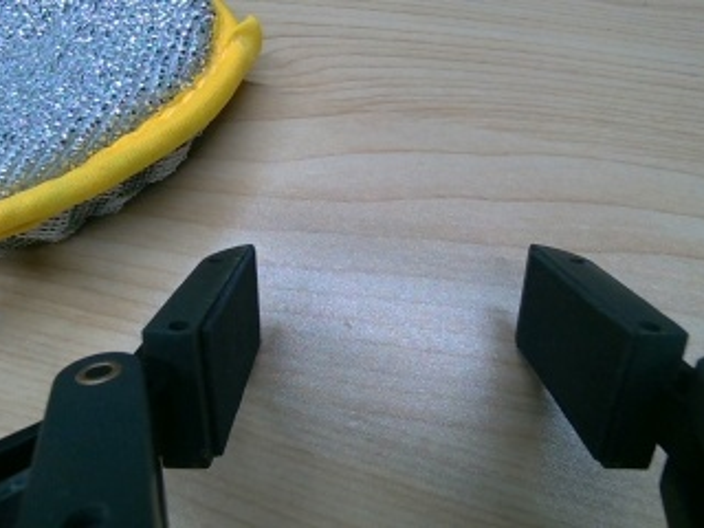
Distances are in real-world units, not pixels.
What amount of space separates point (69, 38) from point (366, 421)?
0.115 meters

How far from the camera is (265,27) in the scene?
0.533 feet

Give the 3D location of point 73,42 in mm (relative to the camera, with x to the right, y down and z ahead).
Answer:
(-67, -53, 115)

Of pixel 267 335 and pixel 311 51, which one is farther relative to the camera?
pixel 311 51

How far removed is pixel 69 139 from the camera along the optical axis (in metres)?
0.102

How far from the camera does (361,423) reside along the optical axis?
0.326 feet

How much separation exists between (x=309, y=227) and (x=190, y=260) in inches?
1.21

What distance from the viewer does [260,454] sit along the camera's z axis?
97mm

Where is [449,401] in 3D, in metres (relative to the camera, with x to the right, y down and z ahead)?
(0.021, 0.029, 0.101)

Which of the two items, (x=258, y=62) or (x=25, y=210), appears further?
(x=258, y=62)

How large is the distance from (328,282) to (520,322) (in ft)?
0.145

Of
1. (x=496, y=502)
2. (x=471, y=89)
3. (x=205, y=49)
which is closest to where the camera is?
(x=496, y=502)

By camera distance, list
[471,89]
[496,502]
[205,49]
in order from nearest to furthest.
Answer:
[496,502]
[205,49]
[471,89]

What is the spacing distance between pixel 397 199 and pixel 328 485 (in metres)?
0.071

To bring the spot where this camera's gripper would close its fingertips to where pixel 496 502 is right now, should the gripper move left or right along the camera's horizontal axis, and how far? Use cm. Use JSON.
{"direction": "right", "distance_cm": 1.9}

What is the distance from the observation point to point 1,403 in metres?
0.103

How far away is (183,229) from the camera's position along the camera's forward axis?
0.123 m

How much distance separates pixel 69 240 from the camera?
0.123 meters

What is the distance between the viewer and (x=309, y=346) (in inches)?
4.24

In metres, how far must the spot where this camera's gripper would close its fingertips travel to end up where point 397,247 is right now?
0.013

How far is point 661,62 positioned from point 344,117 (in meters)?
0.104

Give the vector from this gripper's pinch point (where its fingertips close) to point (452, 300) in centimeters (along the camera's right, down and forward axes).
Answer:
(1.5, 0.2, 0.0)

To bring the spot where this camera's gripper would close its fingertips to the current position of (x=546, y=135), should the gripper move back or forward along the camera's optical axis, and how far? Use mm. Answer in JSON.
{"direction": "forward", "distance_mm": 24}

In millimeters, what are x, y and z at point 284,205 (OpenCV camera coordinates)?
(-18, -15, 126)

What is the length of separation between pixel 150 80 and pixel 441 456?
0.344 ft

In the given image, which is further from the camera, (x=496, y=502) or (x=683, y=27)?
(x=683, y=27)

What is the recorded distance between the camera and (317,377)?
0.342ft
